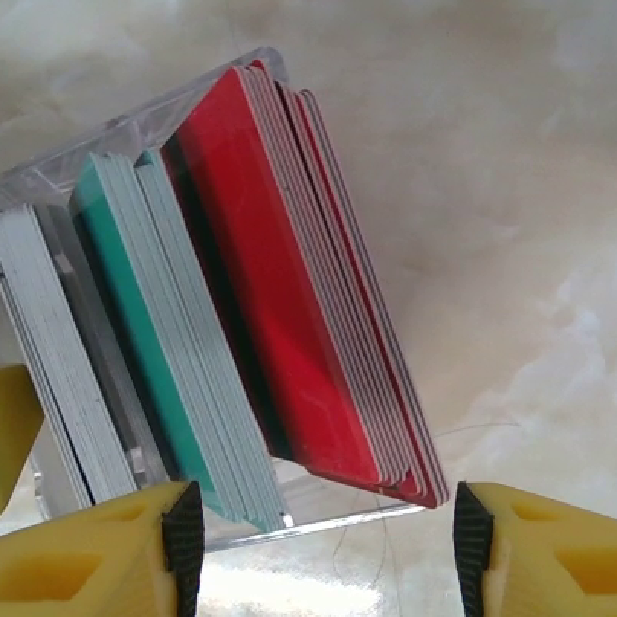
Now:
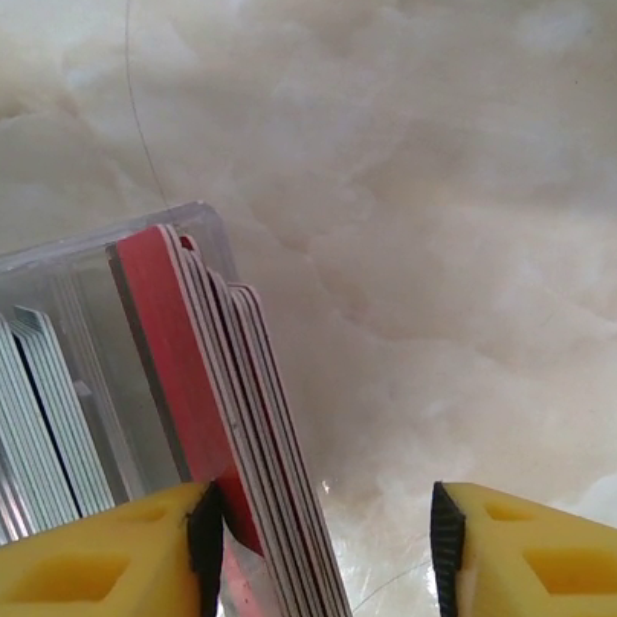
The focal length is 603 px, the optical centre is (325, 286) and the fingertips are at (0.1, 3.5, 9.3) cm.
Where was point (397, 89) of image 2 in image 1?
[307, 57]
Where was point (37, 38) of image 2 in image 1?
[26, 56]
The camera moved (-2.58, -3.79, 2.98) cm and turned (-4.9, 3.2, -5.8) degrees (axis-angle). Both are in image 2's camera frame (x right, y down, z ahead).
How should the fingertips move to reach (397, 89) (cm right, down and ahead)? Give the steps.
Same point in image 1: (307, 57)
Lens distortion: small
Without the rotation = (307, 57) rotated by (4.9, -3.2, 5.8) degrees = (299, -7)
Shift in x = 299 - 397 = -98 px
Pixels from centre = 299 - 325 = -26 px
Depth = (focal length * move right - pixels from centre * move ahead) / shift = (603 * (-2.58) - (-26) * 2.98) / (-98) = (-1555.74 - (-77.48)) / (-98) = -1478.26 / (-98) = 15.1 cm
Right of the camera = (x - centre x) * depth / focal length = (397 - 325) * 15.1 / 603 = 1.8 cm
Down from the camera = (y - centre y) * depth / focal length = (89 - 286) * 15.1 / 603 = -4.9 cm
From the fingertips = (right, down, depth) - fingertips = (1.8, -4.9, 15.1) - (0.1, 3.5, 9.3) = (1.7, -8.4, 5.8) cm
Between the fingers? no
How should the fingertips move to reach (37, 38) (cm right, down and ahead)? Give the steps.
Same point in image 1: (26, 56)
Lens distortion: small
Without the rotation = (26, 56) rotated by (4.9, -3.2, 5.8) degrees = (-1, -47)
Shift in y = -47 - 38 = -85 px
Pixels from centre = -47 - 286 = -333 px
Depth = (focal length * move down - pixels from centre * move ahead) / shift = (603 * (-3.79) - (-333) * 2.98) / (-85) = (-2285.37 - (-992.34)) / (-85) = -1293.03 / (-85) = 15.2 cm
Right of the camera = (x - centre x) * depth / focal length = (37 - 325) * 15.2 / 603 = -7.3 cm
Down from the camera = (y - centre y) * depth / focal length = (38 - 286) * 15.2 / 603 = -6.3 cm
From the fingertips = (right, down, depth) - fingertips = (-7.3, -6.3, 15.2) - (0.1, 3.5, 9.3) = (-7.4, -9.8, 5.9) cm
Between the fingers? no
